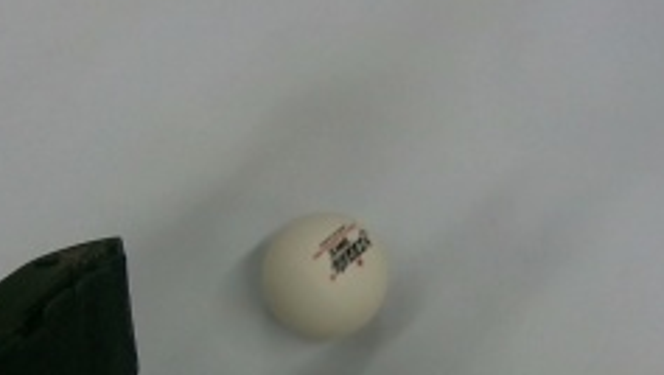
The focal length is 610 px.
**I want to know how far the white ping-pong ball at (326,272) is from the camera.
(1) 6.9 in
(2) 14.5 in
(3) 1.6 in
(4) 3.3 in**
(1) 6.9 in

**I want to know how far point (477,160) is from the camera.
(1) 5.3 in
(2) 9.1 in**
(2) 9.1 in

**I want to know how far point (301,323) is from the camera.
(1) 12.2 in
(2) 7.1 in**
(2) 7.1 in

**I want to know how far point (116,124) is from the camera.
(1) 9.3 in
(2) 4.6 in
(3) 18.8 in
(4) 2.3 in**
(1) 9.3 in

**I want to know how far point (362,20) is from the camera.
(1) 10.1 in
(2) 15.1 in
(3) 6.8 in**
(1) 10.1 in

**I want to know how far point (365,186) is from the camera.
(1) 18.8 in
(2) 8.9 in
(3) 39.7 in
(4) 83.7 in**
(2) 8.9 in

